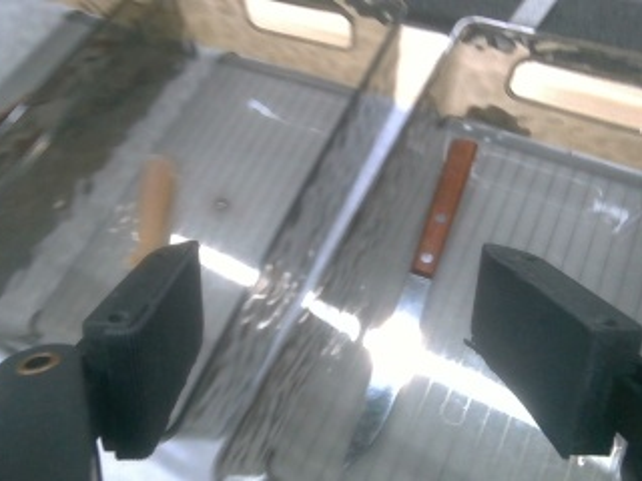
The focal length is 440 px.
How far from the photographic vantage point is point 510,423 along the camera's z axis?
0.735 feet

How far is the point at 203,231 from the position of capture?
283 millimetres

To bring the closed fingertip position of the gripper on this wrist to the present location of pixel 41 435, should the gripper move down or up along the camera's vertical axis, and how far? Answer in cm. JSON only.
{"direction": "down", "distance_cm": 1.6}

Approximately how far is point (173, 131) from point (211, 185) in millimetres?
61

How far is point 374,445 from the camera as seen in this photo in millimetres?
223

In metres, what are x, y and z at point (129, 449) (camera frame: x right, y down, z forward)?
(-0.030, 0.033, 0.067)

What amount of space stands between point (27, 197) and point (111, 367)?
0.728ft

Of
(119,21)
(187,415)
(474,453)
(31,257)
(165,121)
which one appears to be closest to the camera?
(187,415)

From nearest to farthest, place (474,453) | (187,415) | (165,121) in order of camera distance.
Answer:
1. (187,415)
2. (474,453)
3. (165,121)

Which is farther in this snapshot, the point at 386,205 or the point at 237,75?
the point at 237,75

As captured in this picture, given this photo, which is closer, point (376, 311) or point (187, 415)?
point (187, 415)

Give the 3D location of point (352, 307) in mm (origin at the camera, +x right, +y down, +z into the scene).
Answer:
(18, 39, 252)

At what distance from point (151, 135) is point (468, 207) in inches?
8.94

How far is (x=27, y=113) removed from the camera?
0.247 metres

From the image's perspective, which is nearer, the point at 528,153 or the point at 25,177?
the point at 25,177

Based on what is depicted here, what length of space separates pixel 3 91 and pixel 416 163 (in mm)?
354

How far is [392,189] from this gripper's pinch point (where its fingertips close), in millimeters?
134

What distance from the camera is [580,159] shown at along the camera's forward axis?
0.286m

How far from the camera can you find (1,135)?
0.783 ft

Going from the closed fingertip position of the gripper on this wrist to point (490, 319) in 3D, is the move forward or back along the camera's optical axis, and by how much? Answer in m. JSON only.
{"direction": "back", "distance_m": 0.019}

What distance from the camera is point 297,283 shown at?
24.5cm

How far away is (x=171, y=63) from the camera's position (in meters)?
0.317

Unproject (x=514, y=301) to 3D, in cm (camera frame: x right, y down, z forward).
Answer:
(3.7, 1.2, 8.6)

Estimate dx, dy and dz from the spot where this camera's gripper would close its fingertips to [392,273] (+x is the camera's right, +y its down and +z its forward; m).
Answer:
(0.039, 0.013, 0.150)

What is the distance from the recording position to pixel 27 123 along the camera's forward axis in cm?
24.8

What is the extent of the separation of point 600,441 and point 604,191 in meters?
0.250
